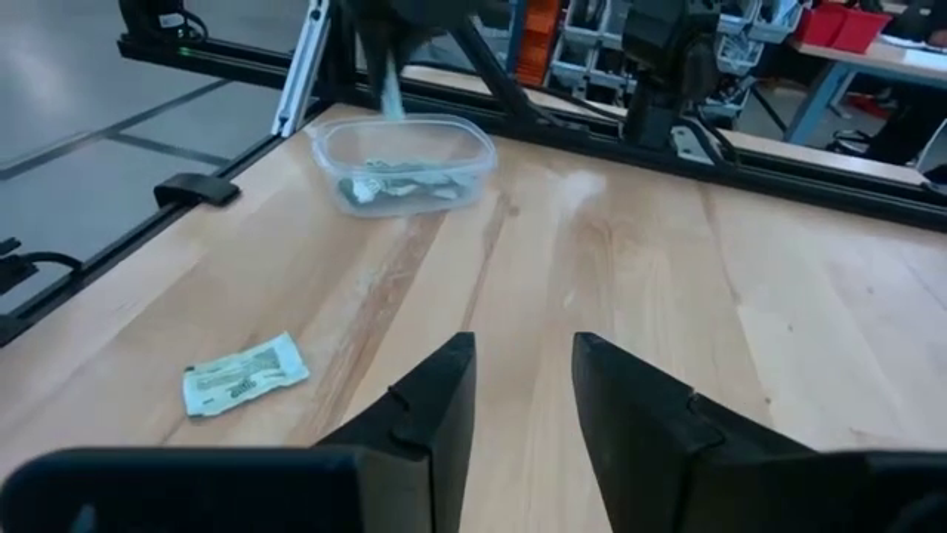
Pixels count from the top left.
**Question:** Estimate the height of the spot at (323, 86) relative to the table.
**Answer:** About 2.2 cm.

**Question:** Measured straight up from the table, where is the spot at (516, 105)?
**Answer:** About 3.6 cm.

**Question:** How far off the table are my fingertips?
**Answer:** About 13.8 cm.

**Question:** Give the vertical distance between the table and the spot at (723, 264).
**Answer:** About 0.0 cm.

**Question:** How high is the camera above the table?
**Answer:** About 21.9 cm.

